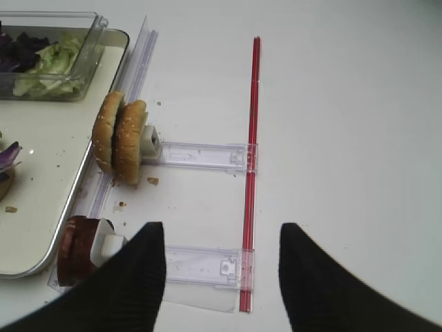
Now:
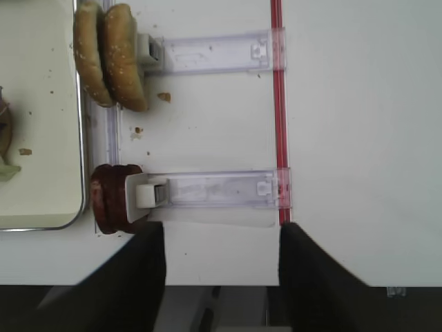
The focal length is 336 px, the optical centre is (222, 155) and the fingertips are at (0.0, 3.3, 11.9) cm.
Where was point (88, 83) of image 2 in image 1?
[99, 138]
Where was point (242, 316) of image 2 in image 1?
out of view
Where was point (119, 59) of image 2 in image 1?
[129, 127]
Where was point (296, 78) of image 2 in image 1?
[265, 184]
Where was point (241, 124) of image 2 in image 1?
[214, 210]
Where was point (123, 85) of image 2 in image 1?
[125, 146]
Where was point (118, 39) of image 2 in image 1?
[132, 115]
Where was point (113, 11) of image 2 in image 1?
[134, 101]
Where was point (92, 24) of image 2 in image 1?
[117, 101]
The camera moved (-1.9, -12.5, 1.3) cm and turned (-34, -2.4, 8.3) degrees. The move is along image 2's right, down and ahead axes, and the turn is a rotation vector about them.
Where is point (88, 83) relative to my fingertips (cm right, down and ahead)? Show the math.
Same point in image 1: (99, 138)
Lens distortion: small
With the camera's turn undone = (99, 138) rotated by (34, 2.4, -8.3) degrees = (71, -70)
Parallax in y = -70 - 83 = -153 px
Pixels from centre = -70 - 155 = -225 px
Depth = (focal length * move down - pixels from centre * move ahead) / parallax = (336 * (-12.5) - (-225) * 1.3) / (-153) = (-4200 - (-292.5)) / (-153) = -3907.5 / (-153) = 25.5 cm
Right of the camera = (x - centre x) * depth / focal length = (88 - 222) * 25.5 / 336 = -10.2 cm
Down from the camera = (y - centre y) * depth / focal length = (83 - 155) * 25.5 / 336 = -5.5 cm
From the fingertips = (right, down, depth) - fingertips = (-10.2, -5.5, 25.5) - (0.0, 3.3, 11.9) = (-10.2, -8.8, 13.6) cm
Between the fingers? no
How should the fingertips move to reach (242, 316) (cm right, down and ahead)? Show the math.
Same point in image 1: out of view, so can't triangulate
Depth: about 32.4 cm
Right of the camera: about 1.9 cm
Down from the camera: about 15.3 cm
From the fingertips = (right, down, depth) - fingertips = (1.9, 15.3, 32.4) - (0.0, 3.3, 11.9) = (1.9, 12.0, 20.5) cm
Between the fingers? no
